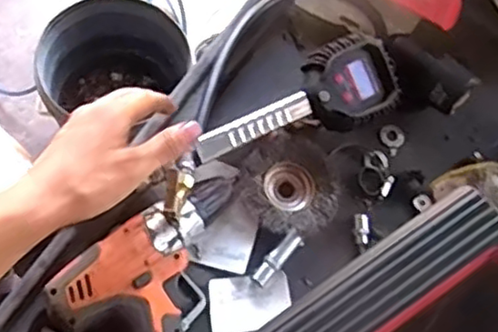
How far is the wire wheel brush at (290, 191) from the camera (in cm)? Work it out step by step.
Edges: (285, 132), (285, 234)
Real span across the view ≈ 9.4 cm
Span in pixels = 234 − 132 = 102 px
Focal length ≈ 670 px
Distance = focal length × real span ÷ span in pixels = 670 × 9.4 ÷ 102 = 61.7 cm
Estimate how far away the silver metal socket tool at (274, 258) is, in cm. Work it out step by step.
Edges: (300, 234), (254, 283)
Real span across the view ≈ 5.9 cm
Span in pixels = √((300 − 254)² + (283 − 234)²) = 67 px
Distance = focal length × real span ÷ span in pixels = 670 × 5.9 ÷ 67 = 59.0 cm
